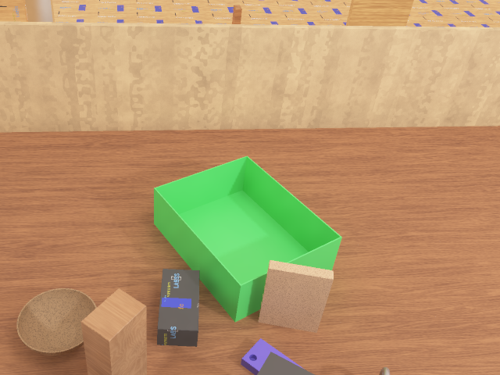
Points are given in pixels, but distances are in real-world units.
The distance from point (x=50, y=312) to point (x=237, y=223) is 42.5 cm.
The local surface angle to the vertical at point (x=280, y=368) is 90 deg.
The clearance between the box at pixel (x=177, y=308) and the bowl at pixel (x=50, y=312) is 9.8 cm.
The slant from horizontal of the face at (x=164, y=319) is 0 deg.
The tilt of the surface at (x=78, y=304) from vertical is 39 deg.
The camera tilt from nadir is 52 deg.
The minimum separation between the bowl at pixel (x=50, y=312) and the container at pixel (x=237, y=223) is 20.6 cm.
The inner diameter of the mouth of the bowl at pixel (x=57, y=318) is 12.4 cm.
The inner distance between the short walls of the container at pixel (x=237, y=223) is 28.8 cm.
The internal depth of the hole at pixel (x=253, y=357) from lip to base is 1.0 cm.
